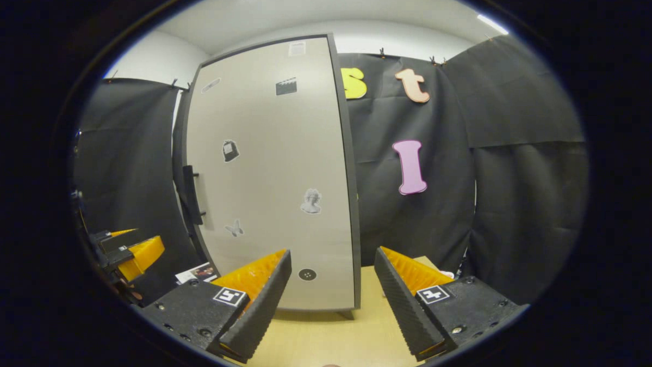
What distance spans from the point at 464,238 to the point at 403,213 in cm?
41.3

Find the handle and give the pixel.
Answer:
(192, 194)

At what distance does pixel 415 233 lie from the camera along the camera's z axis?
70.4 centimetres

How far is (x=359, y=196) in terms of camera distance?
2.462 ft

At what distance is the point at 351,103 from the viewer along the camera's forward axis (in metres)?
0.72

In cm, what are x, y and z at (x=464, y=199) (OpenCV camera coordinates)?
(65.8, 8.8, 62.7)

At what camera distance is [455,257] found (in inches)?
25.77

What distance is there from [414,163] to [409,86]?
439mm

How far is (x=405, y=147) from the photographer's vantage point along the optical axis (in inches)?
27.00

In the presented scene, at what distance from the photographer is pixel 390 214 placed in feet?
2.38

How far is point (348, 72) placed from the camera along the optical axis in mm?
711

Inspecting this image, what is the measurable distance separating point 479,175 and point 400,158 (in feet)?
1.36

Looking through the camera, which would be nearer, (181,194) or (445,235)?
(445,235)

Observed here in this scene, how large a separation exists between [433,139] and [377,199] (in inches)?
16.17

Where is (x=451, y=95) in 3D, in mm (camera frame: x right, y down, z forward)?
(623, -498, 590)

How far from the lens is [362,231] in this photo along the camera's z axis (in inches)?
29.89
